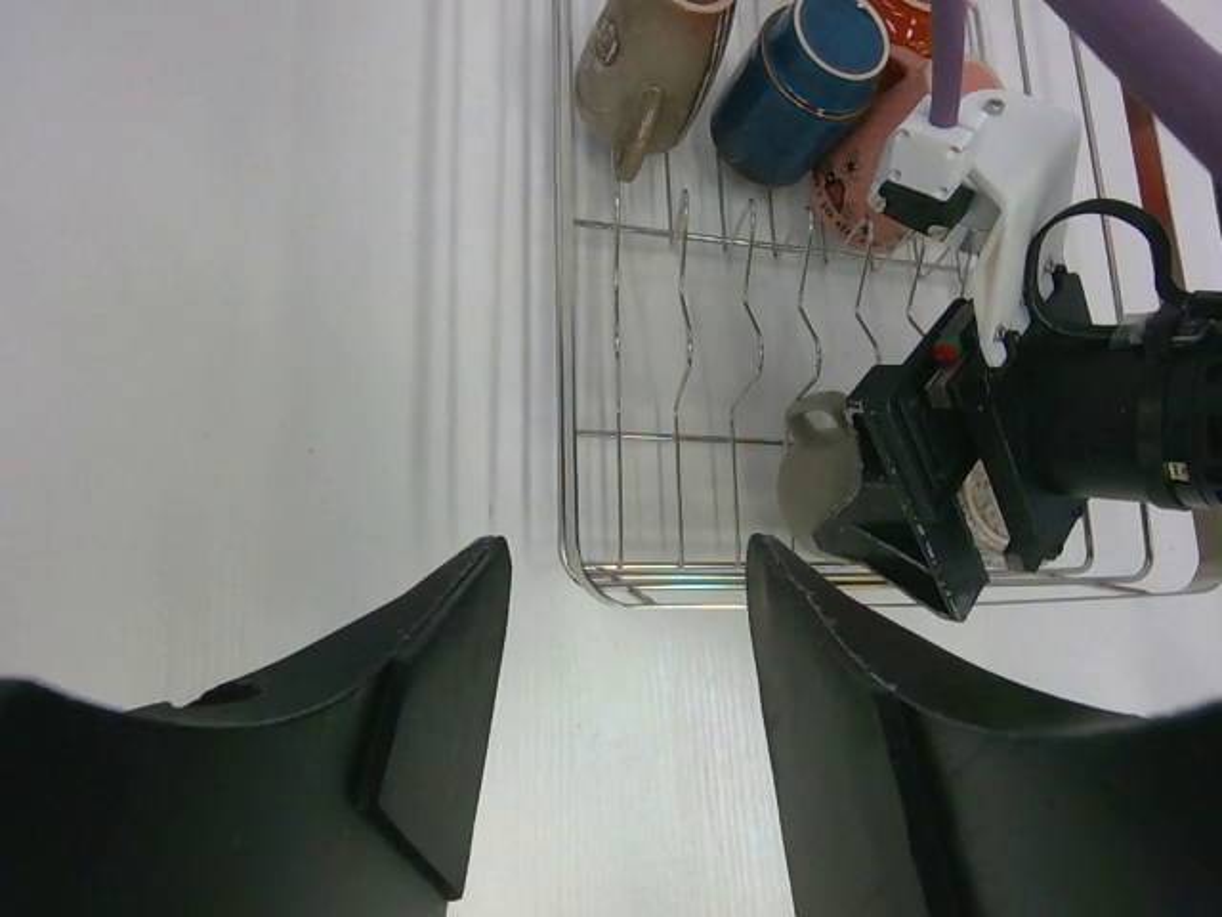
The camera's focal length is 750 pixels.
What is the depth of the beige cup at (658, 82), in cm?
35.5
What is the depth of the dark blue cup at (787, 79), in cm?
35.7
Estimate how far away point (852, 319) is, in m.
0.432
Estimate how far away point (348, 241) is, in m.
0.362
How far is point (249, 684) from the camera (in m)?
0.078
